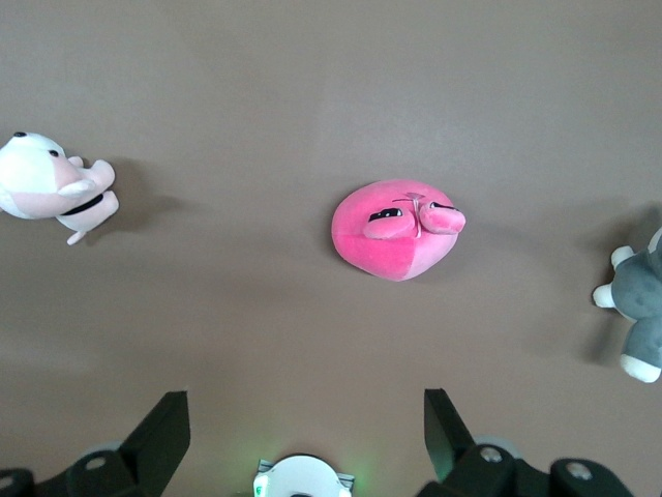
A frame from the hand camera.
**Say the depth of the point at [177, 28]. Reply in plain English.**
It's about 24.8 inches away.

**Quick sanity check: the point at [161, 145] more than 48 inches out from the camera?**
No

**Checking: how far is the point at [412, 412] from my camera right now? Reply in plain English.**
Around 29.2 inches.

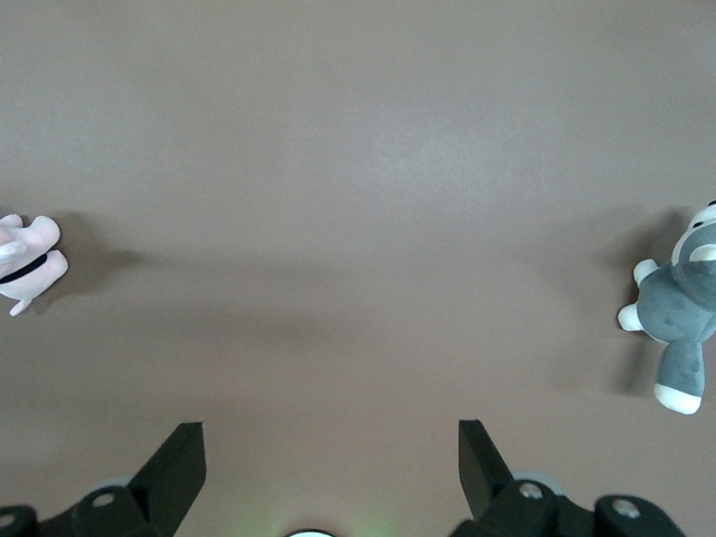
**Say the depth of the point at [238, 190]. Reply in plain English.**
It's about 24.7 inches away.

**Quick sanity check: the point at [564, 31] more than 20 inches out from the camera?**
Yes

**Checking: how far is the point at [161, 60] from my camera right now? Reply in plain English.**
Around 23.6 inches.

